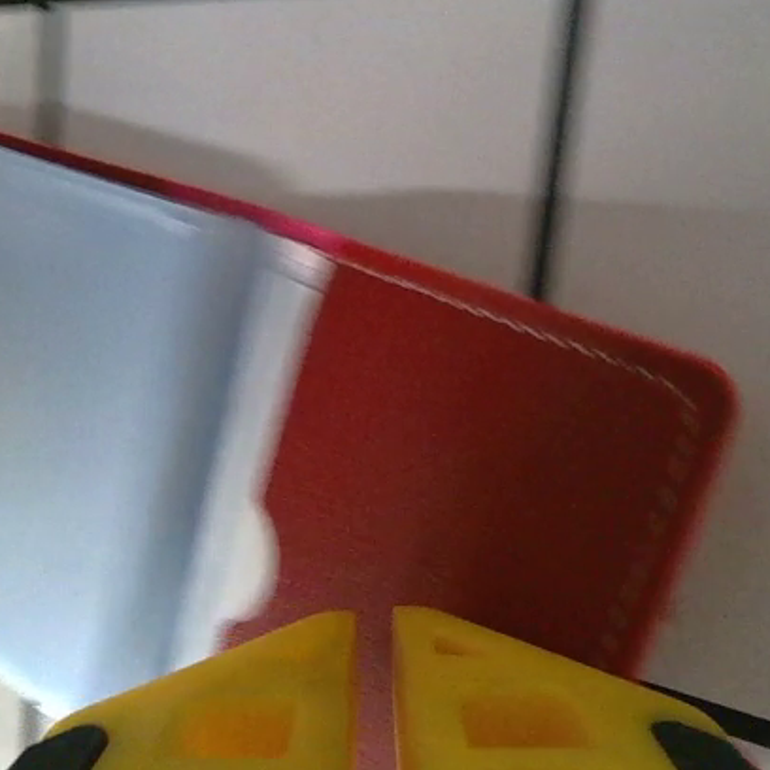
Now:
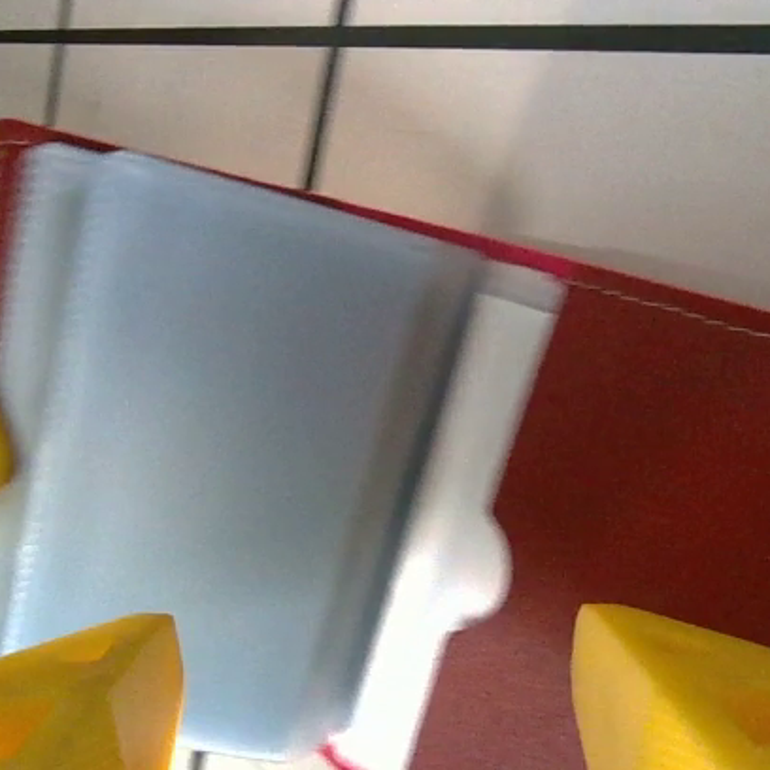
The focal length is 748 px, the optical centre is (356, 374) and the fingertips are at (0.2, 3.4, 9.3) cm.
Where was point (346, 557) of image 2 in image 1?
[150, 545]
